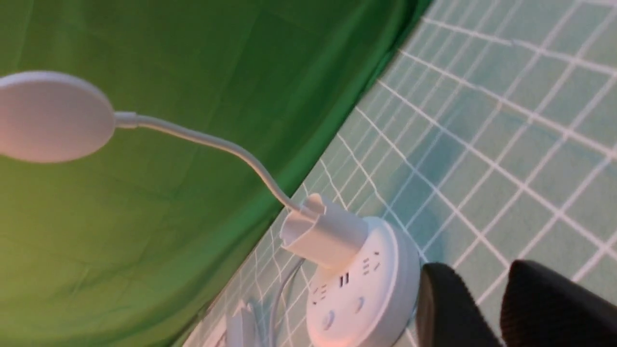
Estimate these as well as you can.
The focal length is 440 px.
[request] Distance of the surface at (116, 218) from the lens? In meters, please. Just the number.
[reply] 0.703
[request] Is the surface at (195, 266) out past 0.31 m from the camera?
[reply] yes
[request] Camera distance of the surface at (131, 120)? In meters, please. Just the number.
[reply] 0.325
[request] Is the surface at (472, 42) more in the foreground than the surface at (560, 30)?
[reply] no
